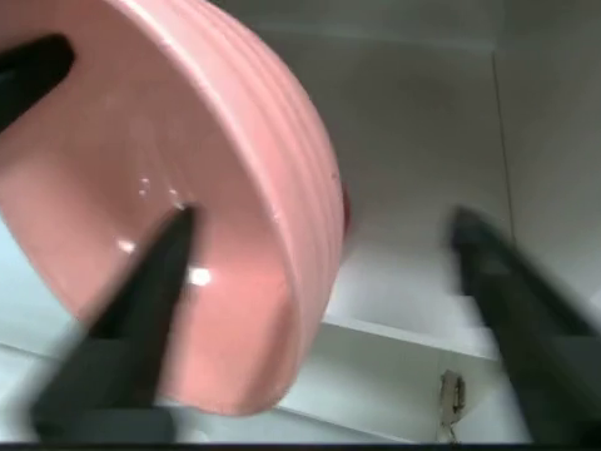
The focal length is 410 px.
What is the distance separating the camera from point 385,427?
1.706ft

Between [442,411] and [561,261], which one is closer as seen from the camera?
[561,261]

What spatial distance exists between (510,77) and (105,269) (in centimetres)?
49.8

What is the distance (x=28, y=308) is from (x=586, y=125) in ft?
1.866

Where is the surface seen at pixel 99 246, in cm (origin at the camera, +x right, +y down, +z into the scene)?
(-8.9, 1.0, 18.1)

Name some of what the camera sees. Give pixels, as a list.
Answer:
- red bowl (344, 206)

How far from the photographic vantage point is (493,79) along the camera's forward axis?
48.8 cm

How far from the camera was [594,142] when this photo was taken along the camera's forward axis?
28.7 centimetres

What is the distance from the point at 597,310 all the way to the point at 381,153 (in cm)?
24.2

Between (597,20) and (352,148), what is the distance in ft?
0.741

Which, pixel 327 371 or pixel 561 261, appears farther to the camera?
pixel 327 371

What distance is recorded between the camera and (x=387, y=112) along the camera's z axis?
46.7 centimetres

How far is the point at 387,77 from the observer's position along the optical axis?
19.86 inches

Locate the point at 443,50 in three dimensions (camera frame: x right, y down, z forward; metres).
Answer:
(0.186, -0.226, 0.530)

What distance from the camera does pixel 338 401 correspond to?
541 mm

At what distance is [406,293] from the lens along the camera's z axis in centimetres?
33.6

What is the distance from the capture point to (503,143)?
16.80 inches
